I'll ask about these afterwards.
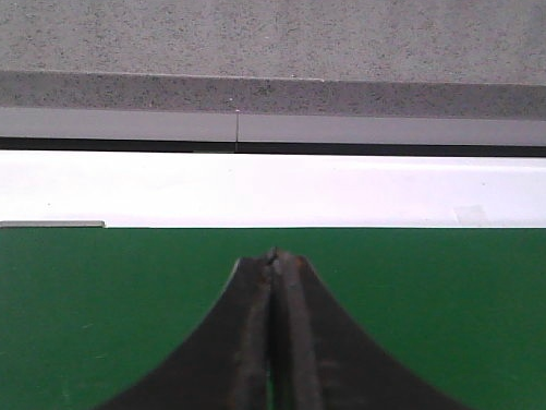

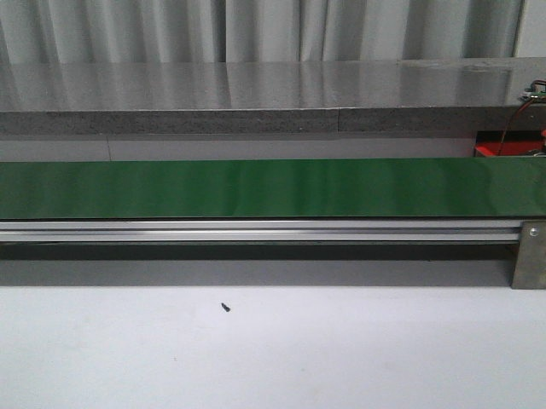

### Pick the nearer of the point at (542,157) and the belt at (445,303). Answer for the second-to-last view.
That would be the belt at (445,303).

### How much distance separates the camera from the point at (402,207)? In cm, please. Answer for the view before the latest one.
51.7 centimeters or so.

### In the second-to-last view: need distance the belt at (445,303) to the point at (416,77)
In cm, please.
My estimate is 23.9 centimeters.

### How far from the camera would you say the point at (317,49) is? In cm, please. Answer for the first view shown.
Around 53.6 centimeters.

